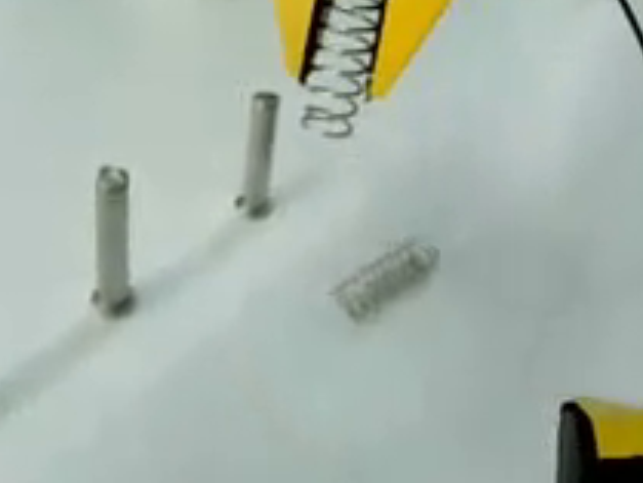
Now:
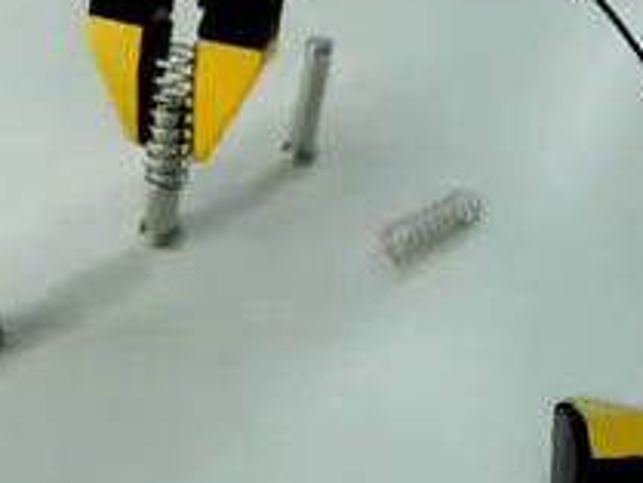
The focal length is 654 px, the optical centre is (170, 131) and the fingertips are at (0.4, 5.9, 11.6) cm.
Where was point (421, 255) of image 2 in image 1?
[378, 306]
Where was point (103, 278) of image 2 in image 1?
[57, 352]
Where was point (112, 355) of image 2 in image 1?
[72, 422]
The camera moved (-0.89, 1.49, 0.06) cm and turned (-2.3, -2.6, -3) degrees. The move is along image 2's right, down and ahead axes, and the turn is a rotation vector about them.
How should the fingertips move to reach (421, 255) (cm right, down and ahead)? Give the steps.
In image 1: (378, 306)
Lens distortion: too large to triangulate
Depth by eye ~ 24.4 cm
Right of the camera ~ 10.0 cm
Down from the camera ~ 4.9 cm
From the fingertips = (right, down, depth) - fingertips = (10.0, 4.9, 24.4) - (0.4, 5.9, 11.6) = (9.6, -1.0, 12.8) cm
Would closing now pinch that exact spot? no
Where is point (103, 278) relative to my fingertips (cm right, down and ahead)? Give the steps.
In image 1: (57, 352)
Lens distortion: too large to triangulate
Depth by eye ~ 22.4 cm
Right of the camera = (x - centre x) * depth / focal length = (103 - 170) * 22.4 / 654 = -2.3 cm
Down from the camera = (y - centre y) * depth / focal length = (278 - 131) * 22.4 / 654 = 5.0 cm
From the fingertips = (right, down, depth) - fingertips = (-2.3, 5.0, 22.4) - (0.4, 5.9, 11.6) = (-2.7, -0.9, 10.8) cm
Would closing now pinch that exact spot? no
